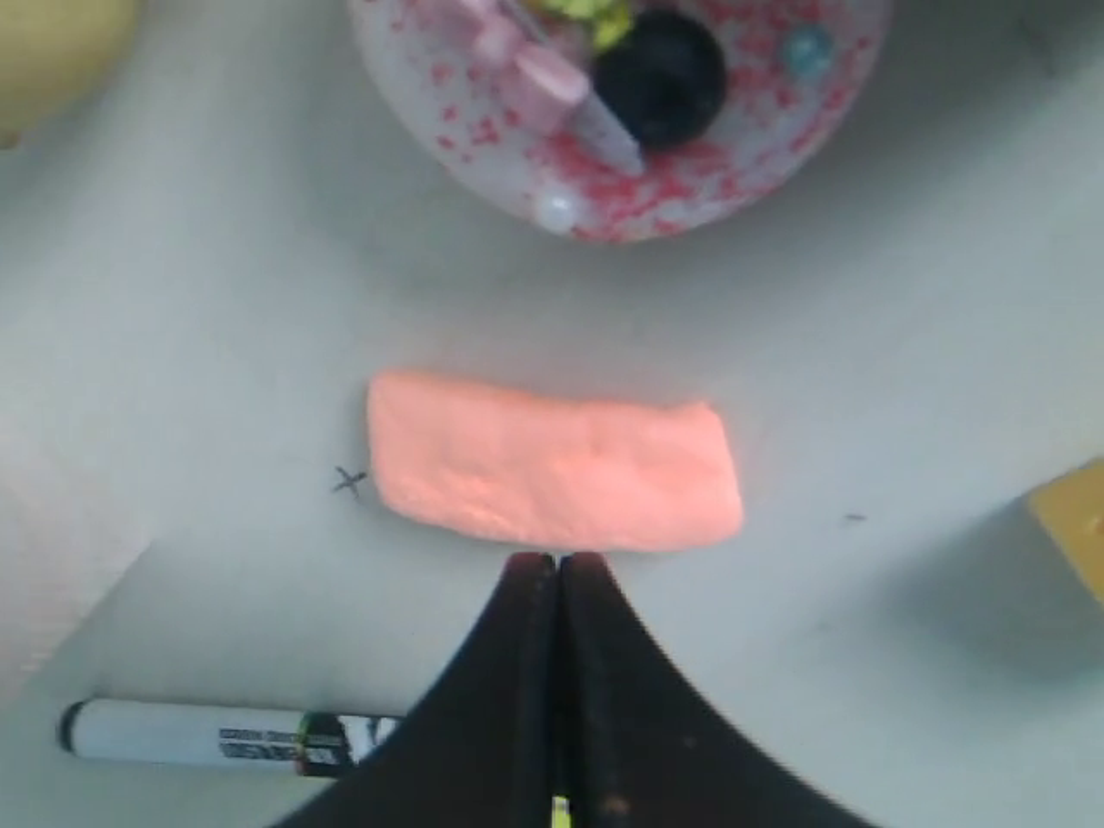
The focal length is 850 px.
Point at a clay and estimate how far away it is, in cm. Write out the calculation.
Location: (552, 475)
Endpoints: (370, 448), (739, 488)
Size in the image = √((739 − 370)² + (488 − 448)²) = 371 px
Real size ≈ 7.5 cm
Depth = focal length × real size / size in the image = 850 × 7.5 / 371 = 17.2 cm
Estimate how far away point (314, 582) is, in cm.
21.2
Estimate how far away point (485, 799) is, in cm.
6.3
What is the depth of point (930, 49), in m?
0.133
